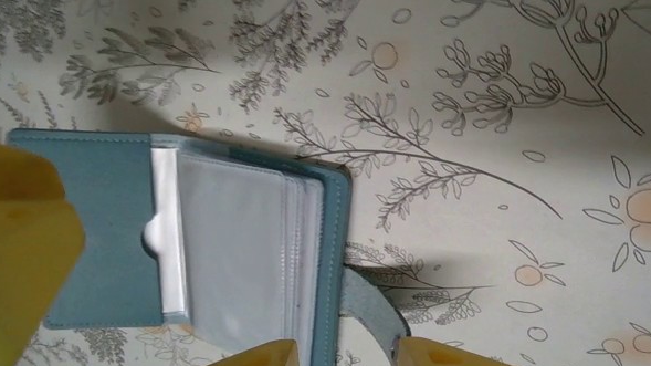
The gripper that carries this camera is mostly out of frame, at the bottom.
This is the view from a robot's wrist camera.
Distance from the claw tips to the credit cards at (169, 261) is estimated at 15.1 cm.
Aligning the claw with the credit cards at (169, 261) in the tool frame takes 8.8 cm left and 5.1 cm down.
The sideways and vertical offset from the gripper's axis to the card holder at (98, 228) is 11.8 cm left and 3.1 cm down.
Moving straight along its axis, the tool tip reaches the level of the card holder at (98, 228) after 11.1 cm.
